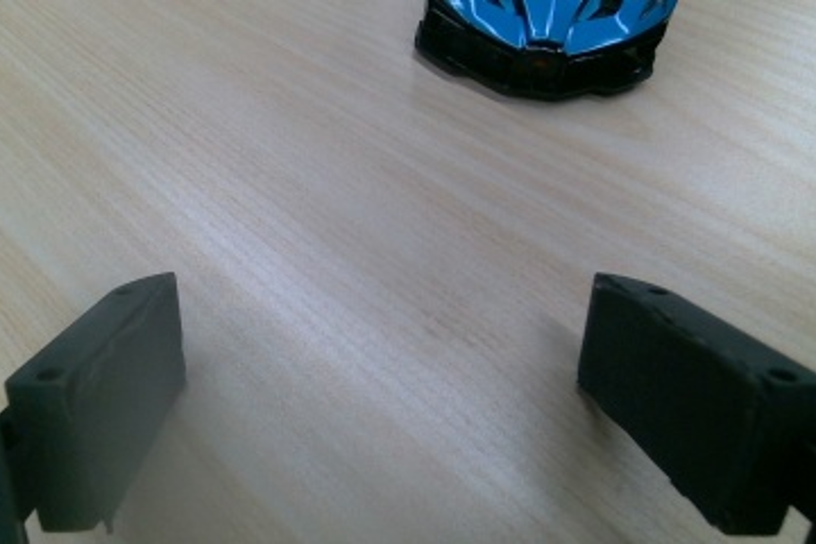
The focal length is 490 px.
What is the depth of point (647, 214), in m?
0.120
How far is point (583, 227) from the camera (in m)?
0.119
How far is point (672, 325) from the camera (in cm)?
7.0
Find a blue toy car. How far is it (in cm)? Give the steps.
Position in the image: (549, 51)
Edge pixels: (420, 49), (653, 49)
Apparent span = 653 − 420 = 233 px
Actual span ≈ 6.2 cm
Distance from the camera = focal length × actual span / apparent span = 490 × 6.2 / 233 = 13.0 cm
